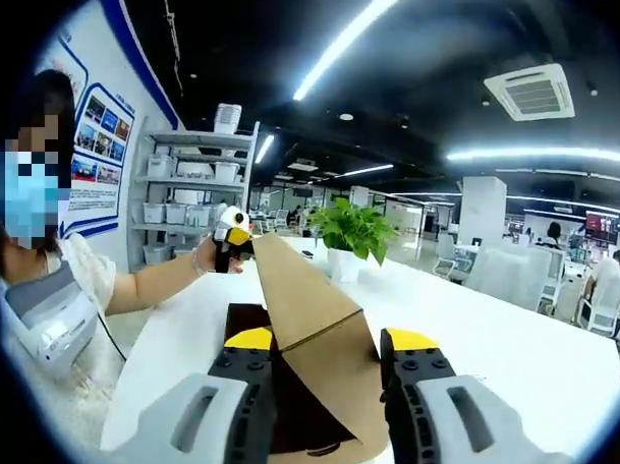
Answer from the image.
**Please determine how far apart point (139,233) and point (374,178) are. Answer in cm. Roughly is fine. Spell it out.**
five hundred twenty-eight centimetres

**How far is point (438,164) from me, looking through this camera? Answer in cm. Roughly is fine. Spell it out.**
four hundred twelve centimetres

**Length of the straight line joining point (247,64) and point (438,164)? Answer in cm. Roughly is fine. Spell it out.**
four hundred thirty-five centimetres

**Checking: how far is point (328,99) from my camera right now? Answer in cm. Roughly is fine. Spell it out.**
two hundred seventy-two centimetres

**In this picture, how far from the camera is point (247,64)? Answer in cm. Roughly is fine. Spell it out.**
one hundred ninety-five centimetres

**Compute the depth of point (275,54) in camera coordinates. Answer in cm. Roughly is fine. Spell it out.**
one hundred seventy-seven centimetres

